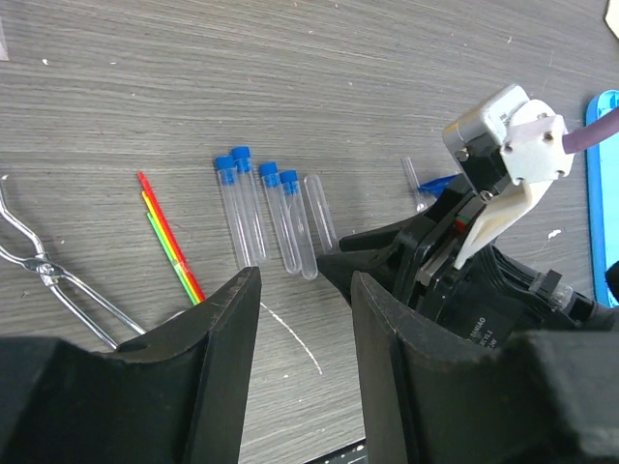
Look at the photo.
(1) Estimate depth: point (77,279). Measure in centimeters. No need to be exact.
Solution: about 22 centimeters
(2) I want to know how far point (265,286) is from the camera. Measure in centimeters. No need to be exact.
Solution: about 28 centimeters
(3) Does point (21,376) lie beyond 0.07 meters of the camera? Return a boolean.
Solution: false
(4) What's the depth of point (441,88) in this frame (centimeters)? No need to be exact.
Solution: about 39 centimeters
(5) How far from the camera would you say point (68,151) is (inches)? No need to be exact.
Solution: about 9 inches
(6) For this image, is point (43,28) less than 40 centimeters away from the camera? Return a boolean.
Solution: true
